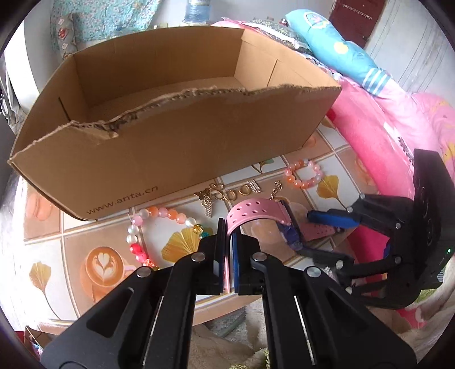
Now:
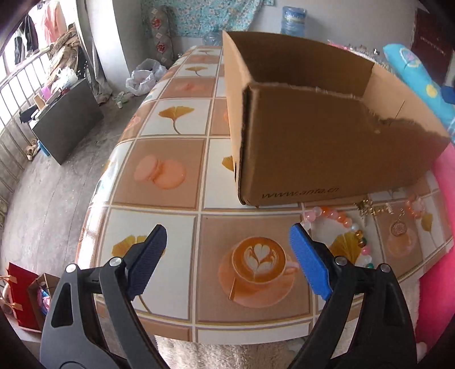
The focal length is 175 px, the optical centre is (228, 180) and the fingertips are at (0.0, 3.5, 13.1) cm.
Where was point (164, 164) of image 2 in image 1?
[40, 200]
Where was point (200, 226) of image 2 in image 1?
[64, 245]
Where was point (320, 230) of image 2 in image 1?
[152, 231]
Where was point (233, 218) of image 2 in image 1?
[82, 233]
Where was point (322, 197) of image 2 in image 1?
[155, 195]
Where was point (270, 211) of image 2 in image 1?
[106, 221]
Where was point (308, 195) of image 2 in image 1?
[136, 198]
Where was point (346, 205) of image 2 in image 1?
[185, 198]
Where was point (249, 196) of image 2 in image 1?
[78, 216]
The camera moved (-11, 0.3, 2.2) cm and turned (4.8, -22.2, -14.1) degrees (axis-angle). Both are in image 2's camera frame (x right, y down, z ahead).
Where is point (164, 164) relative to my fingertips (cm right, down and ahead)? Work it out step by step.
In image 1: (40, 200)
Lens distortion: too large to triangulate
Estimated depth ≈ 18.6 cm
Right of the camera ≈ -7.2 cm
Down from the camera ≈ -1.8 cm
From the fingertips = (right, down, depth) − fingertips = (-7.2, -1.8, 18.6) − (0.0, 3.5, 13.1) = (-7.2, -5.3, 5.5) cm
Would closing now pinch that exact spot? no
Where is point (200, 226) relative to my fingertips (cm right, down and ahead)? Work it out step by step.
In image 1: (64, 245)
Lens distortion: too large to triangulate
Estimated depth ≈ 14.9 cm
Right of the camera = (x − centre x) × depth / focal length = (200 − 228) × 14.9 / 175 = -2.4 cm
Down from the camera = (y − centre y) × depth / focal length = (226 − 180) × 14.9 / 175 = 3.9 cm
From the fingertips = (right, down, depth) − fingertips = (-2.4, 3.9, 14.9) − (0.0, 3.5, 13.1) = (-2.4, 0.4, 1.8) cm
Would closing now pinch that exact spot? no
